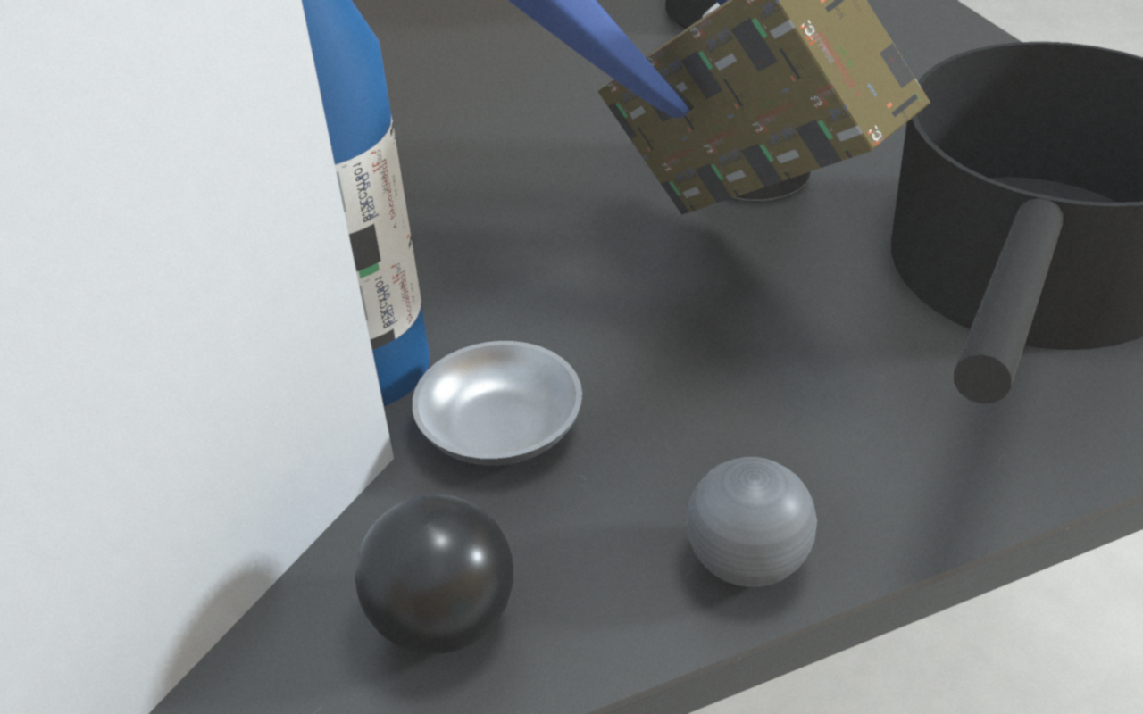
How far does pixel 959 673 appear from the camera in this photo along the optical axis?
1.373 metres

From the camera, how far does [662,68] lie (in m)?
0.610

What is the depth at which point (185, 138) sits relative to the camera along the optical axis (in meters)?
0.417

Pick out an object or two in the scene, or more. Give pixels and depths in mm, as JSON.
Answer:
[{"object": "box", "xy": [768, 96], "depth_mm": 551}, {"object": "pot", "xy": [1040, 146], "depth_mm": 748}]

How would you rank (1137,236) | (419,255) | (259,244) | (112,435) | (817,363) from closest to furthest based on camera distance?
1. (112,435)
2. (259,244)
3. (1137,236)
4. (817,363)
5. (419,255)

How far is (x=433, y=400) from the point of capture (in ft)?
2.032

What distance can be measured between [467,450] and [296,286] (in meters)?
0.144

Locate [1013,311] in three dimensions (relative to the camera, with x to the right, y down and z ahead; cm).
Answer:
(18.1, -1.9, 49.3)

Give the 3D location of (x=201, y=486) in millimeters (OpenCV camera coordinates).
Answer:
(-149, 52, 485)

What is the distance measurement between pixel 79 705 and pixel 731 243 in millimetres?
442

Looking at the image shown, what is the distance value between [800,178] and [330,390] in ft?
1.172

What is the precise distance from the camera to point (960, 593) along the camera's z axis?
555 mm

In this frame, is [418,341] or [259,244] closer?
[259,244]

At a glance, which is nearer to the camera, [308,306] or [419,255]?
[308,306]

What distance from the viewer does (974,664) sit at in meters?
1.381

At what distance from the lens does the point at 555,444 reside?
0.610 m

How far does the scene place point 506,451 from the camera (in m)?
0.602

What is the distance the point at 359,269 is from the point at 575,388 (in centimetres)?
12.3
